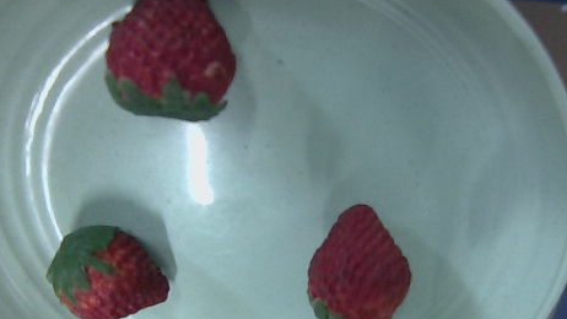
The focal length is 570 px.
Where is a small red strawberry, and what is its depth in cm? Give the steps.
Pixel: (357, 272)
Edges: (316, 251), (405, 294)
Apparent size = √((405 − 316)² + (294 − 251)²) = 99 px
Physical size ≈ 3.2 cm
Depth = focal length × physical size ÷ apparent size = 570 × 3.2 ÷ 99 = 18.4 cm
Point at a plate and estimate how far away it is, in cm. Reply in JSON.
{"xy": [395, 90], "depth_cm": 16.2}
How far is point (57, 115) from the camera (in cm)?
16.4
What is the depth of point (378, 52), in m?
0.15
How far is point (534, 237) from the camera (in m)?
0.18
